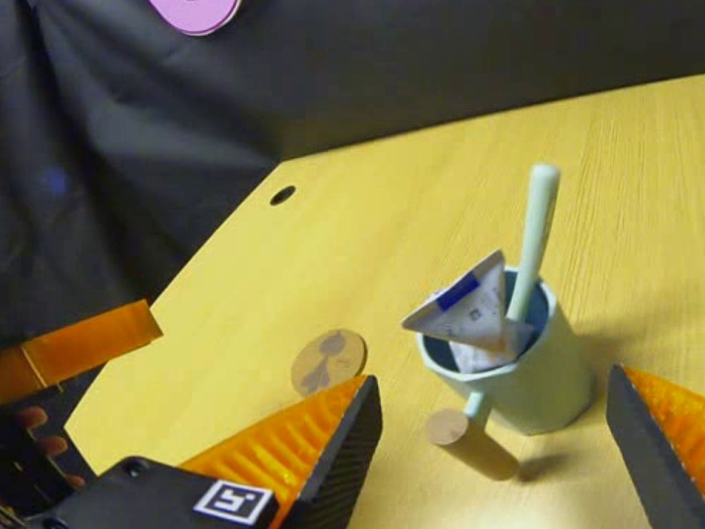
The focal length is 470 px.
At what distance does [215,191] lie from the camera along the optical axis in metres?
0.953

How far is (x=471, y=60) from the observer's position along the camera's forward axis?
0.540m

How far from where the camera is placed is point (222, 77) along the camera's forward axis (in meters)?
0.758

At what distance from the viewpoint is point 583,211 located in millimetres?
356

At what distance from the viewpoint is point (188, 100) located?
0.826 m

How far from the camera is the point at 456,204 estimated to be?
18.73 inches

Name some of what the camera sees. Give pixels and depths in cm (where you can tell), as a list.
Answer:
- cup (508, 377): 20.4 cm
- toothbrush (533, 233)

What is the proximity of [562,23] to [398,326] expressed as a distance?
445mm

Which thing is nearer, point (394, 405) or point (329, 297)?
point (394, 405)

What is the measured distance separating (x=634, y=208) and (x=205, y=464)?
36.3 centimetres

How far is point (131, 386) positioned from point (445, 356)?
0.542 m

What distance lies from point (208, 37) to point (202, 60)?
0.055m

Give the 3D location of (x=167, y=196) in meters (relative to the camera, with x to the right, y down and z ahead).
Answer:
(-0.434, -0.152, 0.984)

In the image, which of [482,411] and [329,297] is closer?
[482,411]

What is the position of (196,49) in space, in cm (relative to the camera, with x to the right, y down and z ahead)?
(-31.4, -41.6, 72.2)

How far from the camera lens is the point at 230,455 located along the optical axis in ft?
0.362

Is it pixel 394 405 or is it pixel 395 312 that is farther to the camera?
pixel 395 312

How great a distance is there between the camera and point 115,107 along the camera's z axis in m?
0.808
